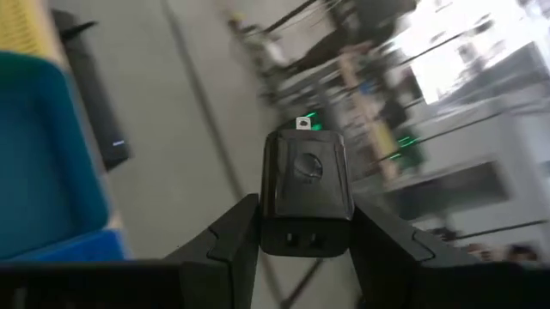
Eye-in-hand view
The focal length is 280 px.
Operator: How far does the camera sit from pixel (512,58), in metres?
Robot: Around 2.660 m.
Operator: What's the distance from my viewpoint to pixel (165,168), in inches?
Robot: I'd say 59.1 in.
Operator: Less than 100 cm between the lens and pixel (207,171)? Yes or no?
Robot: No
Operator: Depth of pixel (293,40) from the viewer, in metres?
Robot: Looks like 3.084 m.
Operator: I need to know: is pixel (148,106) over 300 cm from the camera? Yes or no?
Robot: No
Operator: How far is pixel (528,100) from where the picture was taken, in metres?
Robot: Approximately 2.685 m.
